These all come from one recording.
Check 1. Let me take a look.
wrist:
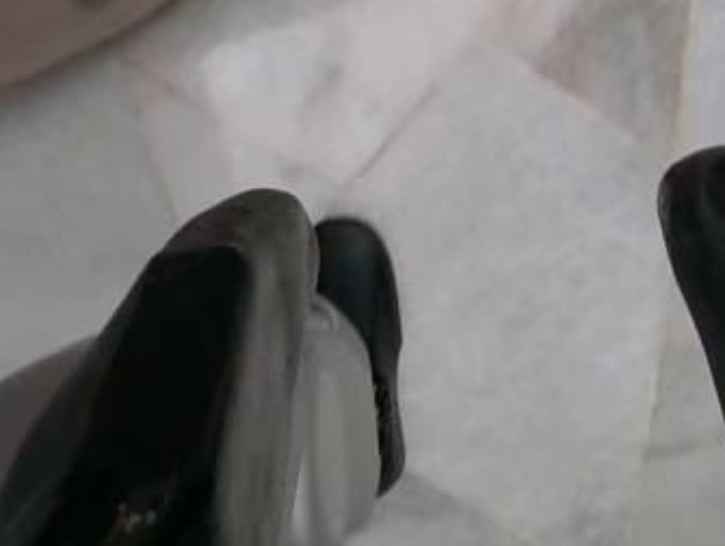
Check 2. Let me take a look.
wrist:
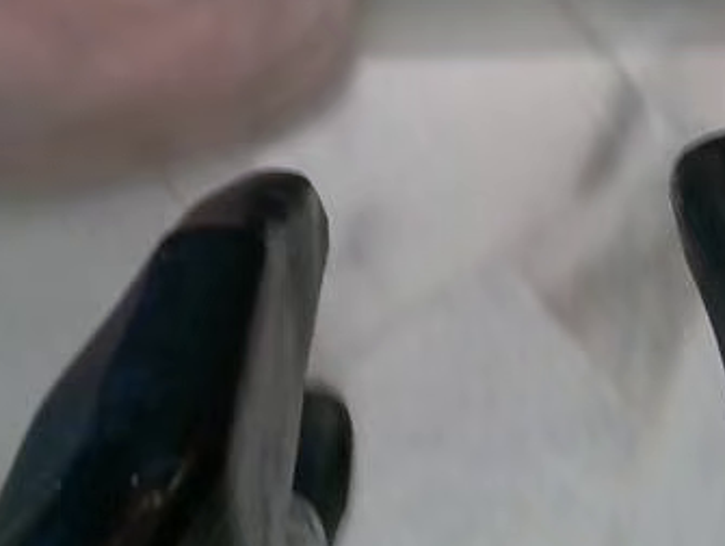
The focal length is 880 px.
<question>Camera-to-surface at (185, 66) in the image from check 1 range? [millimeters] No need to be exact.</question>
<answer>approx. 627 mm</answer>
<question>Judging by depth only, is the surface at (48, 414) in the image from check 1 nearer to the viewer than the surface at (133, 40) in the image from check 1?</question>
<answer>yes</answer>
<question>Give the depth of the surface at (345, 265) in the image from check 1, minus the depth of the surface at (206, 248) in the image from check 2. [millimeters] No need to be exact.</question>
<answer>541 mm</answer>
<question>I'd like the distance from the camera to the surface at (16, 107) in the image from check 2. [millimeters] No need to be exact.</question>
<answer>approx. 431 mm</answer>
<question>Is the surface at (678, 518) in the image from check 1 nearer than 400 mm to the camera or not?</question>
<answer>no</answer>
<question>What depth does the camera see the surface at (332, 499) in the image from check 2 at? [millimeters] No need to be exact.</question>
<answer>approx. 649 mm</answer>
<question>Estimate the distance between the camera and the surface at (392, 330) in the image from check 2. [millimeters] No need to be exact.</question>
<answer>approx. 655 mm</answer>
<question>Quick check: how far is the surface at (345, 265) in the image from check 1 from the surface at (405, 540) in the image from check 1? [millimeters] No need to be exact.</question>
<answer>approx. 200 mm</answer>
